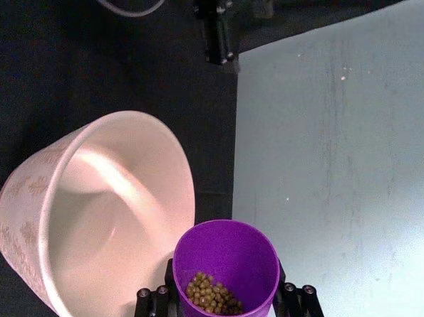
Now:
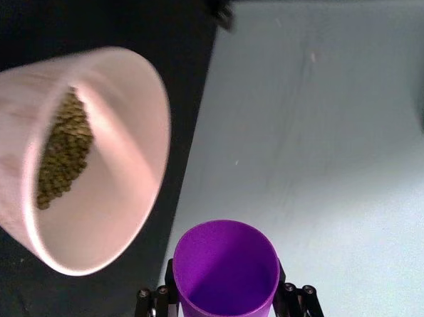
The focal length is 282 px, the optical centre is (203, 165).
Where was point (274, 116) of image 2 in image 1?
[317, 145]
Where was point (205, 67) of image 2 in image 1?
[232, 113]
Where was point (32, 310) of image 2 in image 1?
out of view
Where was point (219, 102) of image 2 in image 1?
[257, 143]
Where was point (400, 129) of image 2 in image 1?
out of view
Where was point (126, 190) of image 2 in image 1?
[160, 244]
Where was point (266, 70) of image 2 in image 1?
[298, 102]
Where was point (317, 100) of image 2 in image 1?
[359, 119]
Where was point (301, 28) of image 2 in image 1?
[323, 55]
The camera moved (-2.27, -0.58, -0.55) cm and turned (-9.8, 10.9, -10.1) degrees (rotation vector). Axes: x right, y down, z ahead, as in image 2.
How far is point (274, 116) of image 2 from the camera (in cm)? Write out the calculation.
Match in image 1: (317, 145)
Lens distortion: small
Without the rotation = (317, 145) rotated by (9.8, -10.9, 10.1) degrees = (266, 113)
Shift in x = 266 - 274 = -8 px, too small to triangulate
Depth ~ 76.9 cm
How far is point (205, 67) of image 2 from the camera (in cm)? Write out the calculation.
Match in image 1: (232, 113)
Lens distortion: small
Without the rotation = (232, 113) rotated by (9.8, -10.9, 10.1) degrees = (192, 63)
Shift in x = 192 - 205 = -13 px
Pixels from centre = 192 - 203 = -11 px
Depth = (focal length * move right - pixels from centre * move ahead) / shift = (282 * (-2.27) - (-11) * (-0.55)) / (-13) = (-640.14 - 6.05) / (-13) = -646.19 / (-13) = 49.7 cm
